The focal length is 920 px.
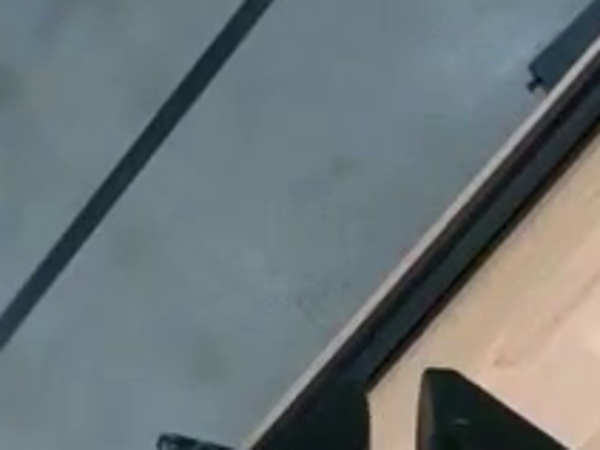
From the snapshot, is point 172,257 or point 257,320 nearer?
point 257,320

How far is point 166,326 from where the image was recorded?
5.709 feet

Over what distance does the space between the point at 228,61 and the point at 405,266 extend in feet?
4.874

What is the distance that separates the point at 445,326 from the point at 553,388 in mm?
68

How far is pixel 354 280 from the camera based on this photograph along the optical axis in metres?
1.544

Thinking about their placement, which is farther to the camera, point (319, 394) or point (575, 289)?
point (319, 394)

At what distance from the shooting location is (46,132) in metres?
2.186

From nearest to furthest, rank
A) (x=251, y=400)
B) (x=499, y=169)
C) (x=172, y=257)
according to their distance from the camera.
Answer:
(x=499, y=169) → (x=251, y=400) → (x=172, y=257)

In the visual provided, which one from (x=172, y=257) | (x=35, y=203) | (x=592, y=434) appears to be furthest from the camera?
(x=35, y=203)

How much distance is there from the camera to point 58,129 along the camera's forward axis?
216.2 centimetres

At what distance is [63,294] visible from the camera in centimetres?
193.9

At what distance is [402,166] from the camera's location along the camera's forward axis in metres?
1.579

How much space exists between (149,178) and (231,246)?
30.7 centimetres

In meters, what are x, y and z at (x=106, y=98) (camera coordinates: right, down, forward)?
(-0.440, -0.285, 2.107)

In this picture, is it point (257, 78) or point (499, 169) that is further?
point (257, 78)

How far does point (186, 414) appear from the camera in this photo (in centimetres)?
163.3

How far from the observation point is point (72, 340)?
186.8cm

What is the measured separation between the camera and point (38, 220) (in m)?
2.075

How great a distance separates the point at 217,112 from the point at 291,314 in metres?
0.507

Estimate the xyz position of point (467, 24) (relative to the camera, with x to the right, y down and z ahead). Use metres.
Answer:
(0.291, -0.347, 1.620)

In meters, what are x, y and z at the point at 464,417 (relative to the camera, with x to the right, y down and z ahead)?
(0.017, 0.020, 0.093)

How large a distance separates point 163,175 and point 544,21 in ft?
2.668

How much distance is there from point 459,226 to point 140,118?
5.248 ft
